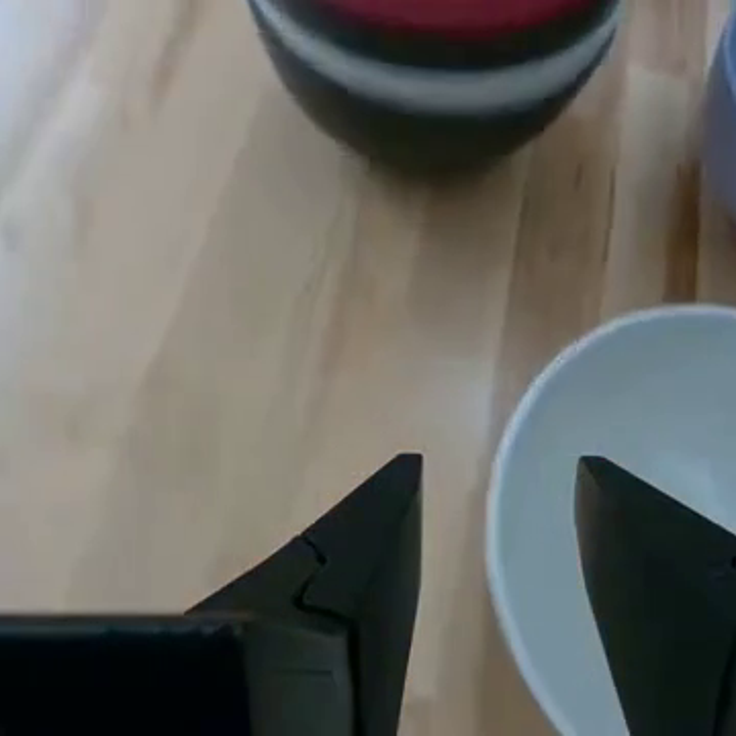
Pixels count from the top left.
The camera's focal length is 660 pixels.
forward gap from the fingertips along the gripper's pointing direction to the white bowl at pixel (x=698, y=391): 13.5 cm.
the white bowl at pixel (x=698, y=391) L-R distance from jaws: Right by 8.3 cm.
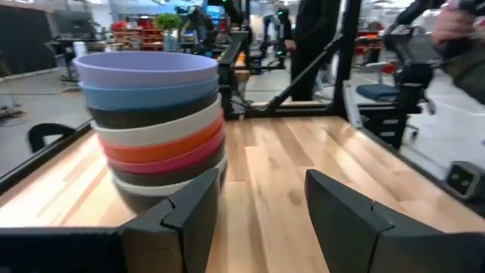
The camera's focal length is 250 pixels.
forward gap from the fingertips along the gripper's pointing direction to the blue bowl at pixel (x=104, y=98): 12.0 cm.
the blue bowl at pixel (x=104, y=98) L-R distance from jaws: Left by 13.5 cm.
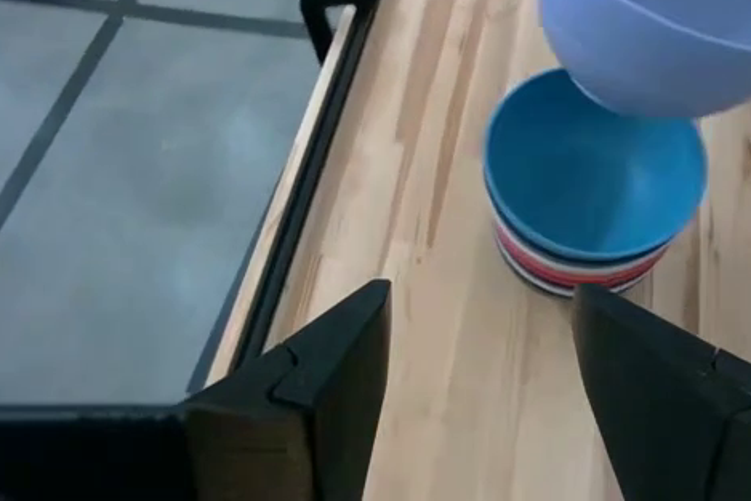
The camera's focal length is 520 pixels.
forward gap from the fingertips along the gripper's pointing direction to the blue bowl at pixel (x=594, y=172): 30.8 cm.
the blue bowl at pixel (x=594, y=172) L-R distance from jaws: Right by 11.0 cm.
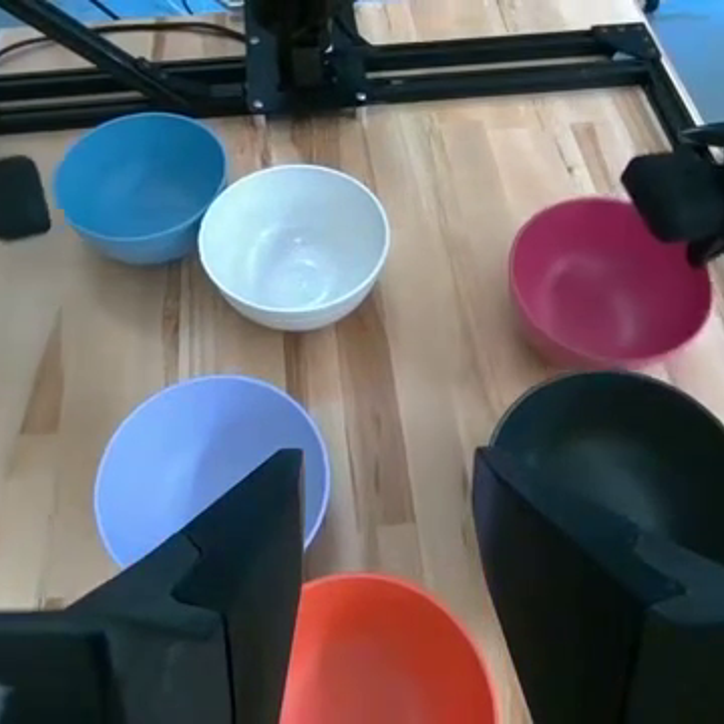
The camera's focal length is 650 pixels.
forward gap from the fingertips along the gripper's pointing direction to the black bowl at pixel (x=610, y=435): 33.3 cm.
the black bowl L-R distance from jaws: Right by 19.2 cm.
